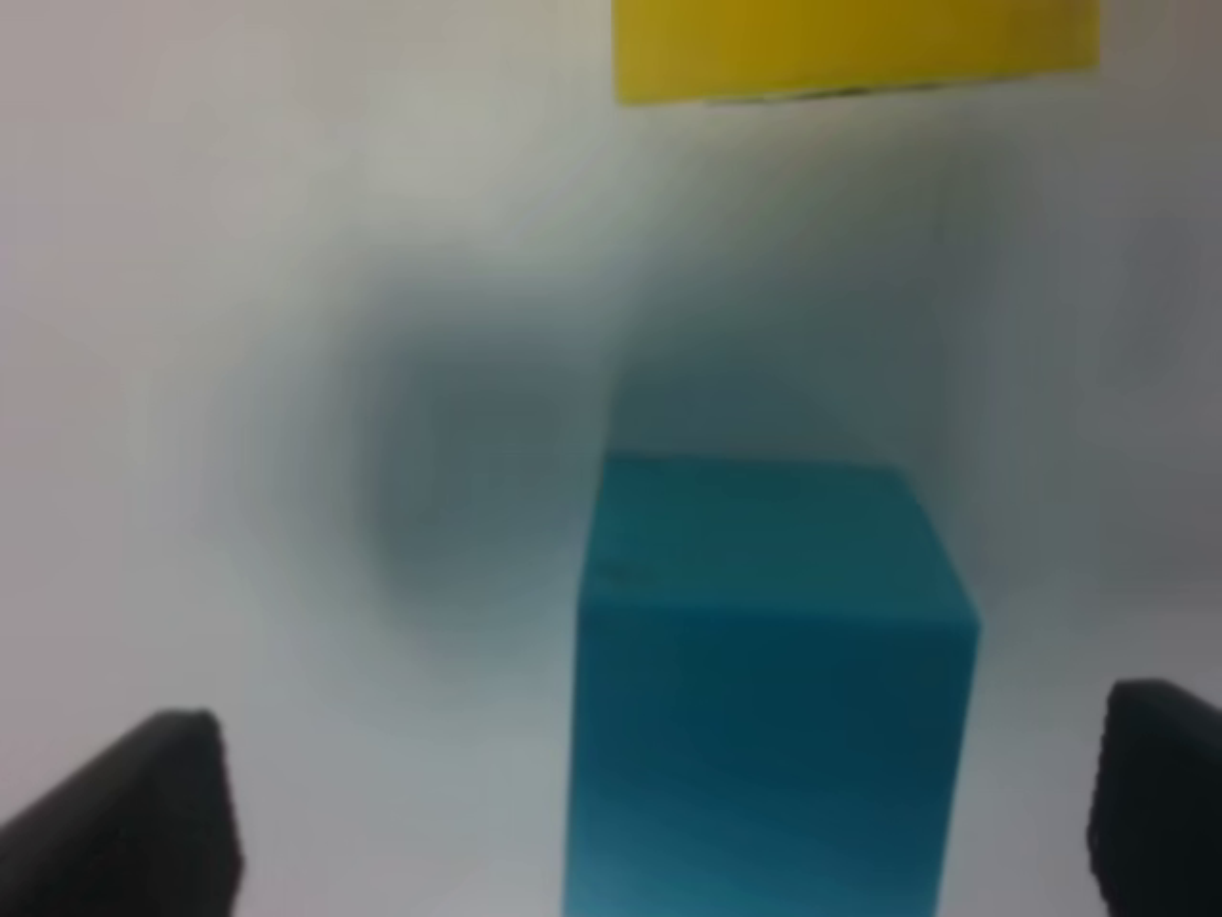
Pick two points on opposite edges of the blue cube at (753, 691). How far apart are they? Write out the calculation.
Physical size ≈ 3.9 cm
Edge pixels: (576, 683), (967, 702)
Size in pixels = √((967 − 576)² + (702 − 683)²) = 391 px
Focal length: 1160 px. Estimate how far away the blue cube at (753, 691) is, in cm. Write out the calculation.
Distance = focal length × physical size / size in pixels = 1160 × 3.9 / 391 = 11.6 cm
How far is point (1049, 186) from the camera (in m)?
0.142
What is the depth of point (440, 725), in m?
0.168
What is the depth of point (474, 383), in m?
0.152
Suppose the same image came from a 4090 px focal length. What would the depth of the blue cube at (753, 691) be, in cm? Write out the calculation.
Distance = focal length × physical size / size in pixels = 4090 × 3.9 / 391 = 40.8 cm
